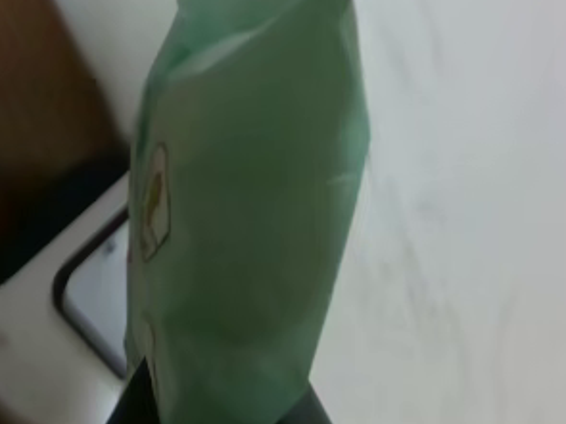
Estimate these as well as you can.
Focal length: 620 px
1. Which of these is closer to the viewer: the spot at (449, 277) or the spot at (194, 306)?
spot at (194, 306)
2. Determine whether the spot at (319, 231) or the spot at (398, 29) is closer to the camera.
spot at (319, 231)
3. Find which of the spot at (401, 231) and the spot at (321, 254) lies farther from the camera.
spot at (401, 231)
4. How far from the spot at (194, 306) is the spot at (398, 29)? (Unit: inches) Leave out the unit.
7.9
5. the camera and the spot at (87, 139) less than 5 inches apart? Reply YES or NO.
NO
6. Give me the direct distance from the spot at (319, 231) to the spot at (321, 254). (Unit: inches) Leave out the unit.
0.1
